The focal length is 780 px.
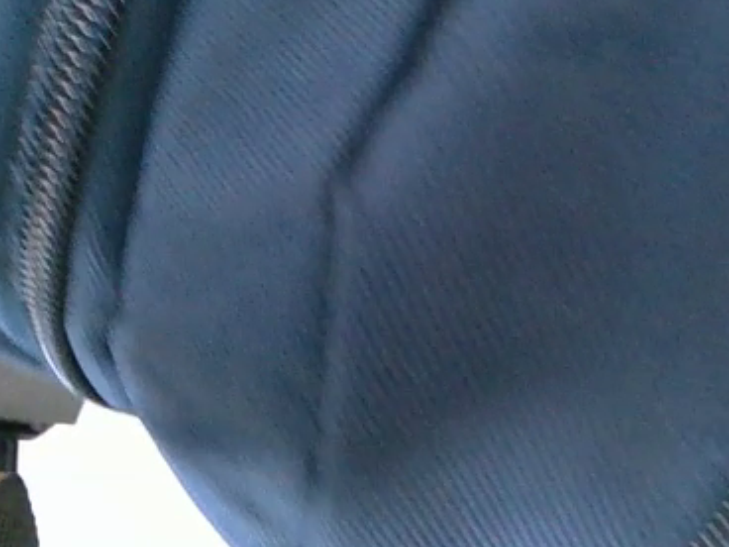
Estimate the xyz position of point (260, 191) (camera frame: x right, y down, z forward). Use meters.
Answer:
(-0.011, -0.009, 0.083)

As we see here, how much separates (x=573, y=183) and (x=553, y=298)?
12 millimetres

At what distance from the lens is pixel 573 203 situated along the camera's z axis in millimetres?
80

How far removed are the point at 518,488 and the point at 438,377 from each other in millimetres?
15

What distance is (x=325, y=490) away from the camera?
8.9cm

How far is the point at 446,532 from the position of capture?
89 millimetres

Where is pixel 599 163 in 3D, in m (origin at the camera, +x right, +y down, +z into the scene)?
(0.025, -0.011, 0.079)

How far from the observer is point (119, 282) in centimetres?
9.0

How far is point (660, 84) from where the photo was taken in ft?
0.26

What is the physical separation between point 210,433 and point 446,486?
2.8 cm

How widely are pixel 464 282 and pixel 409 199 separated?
1.1cm

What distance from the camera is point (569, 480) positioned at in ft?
0.28

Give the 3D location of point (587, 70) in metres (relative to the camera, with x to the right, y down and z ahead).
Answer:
(0.023, -0.021, 0.077)

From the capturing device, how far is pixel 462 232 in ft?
0.26

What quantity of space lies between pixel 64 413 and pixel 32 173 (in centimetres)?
7.1

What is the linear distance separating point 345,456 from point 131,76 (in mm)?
48

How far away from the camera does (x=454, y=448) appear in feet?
0.28

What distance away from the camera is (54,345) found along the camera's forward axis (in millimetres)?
96
